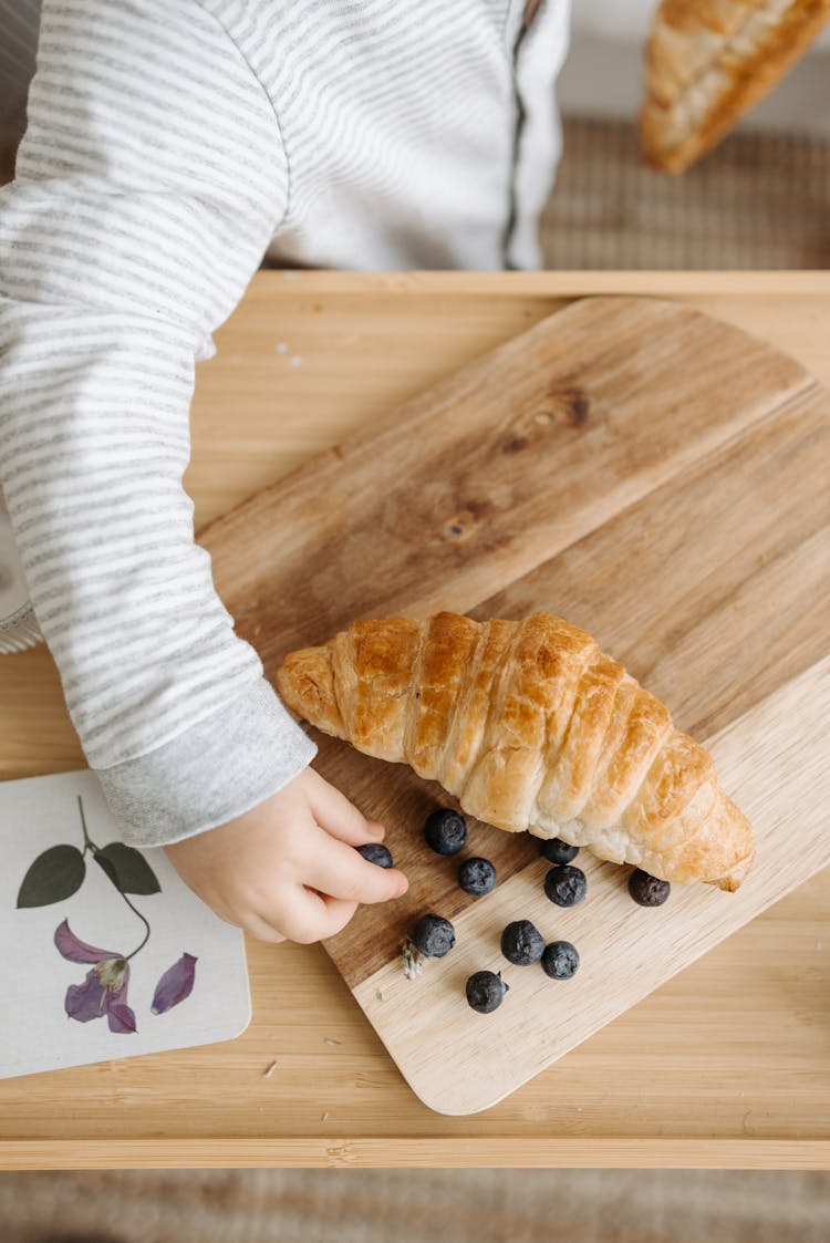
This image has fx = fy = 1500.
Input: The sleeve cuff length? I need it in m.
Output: 0.061m
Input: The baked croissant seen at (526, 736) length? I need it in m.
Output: 0.150m
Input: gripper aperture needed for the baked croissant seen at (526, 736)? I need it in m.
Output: 0.066m
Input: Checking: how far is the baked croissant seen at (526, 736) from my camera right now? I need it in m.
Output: 0.454m
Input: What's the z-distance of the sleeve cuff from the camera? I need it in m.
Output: 0.448m
